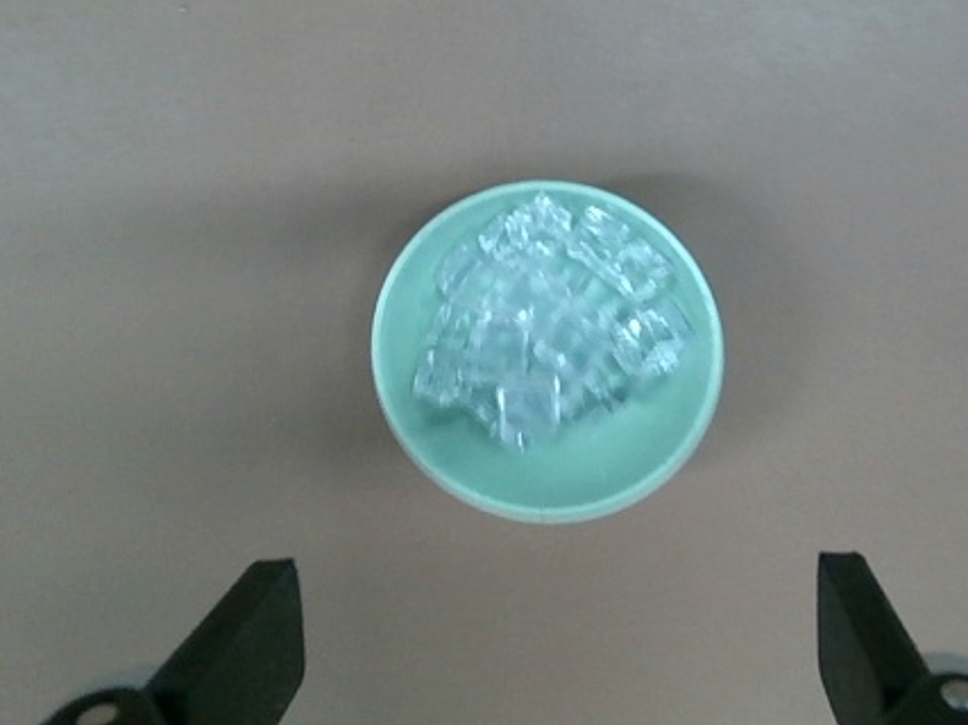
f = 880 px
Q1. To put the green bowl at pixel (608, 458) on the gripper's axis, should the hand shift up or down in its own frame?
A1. Down.

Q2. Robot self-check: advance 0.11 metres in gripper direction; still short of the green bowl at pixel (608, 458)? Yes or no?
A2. Yes.

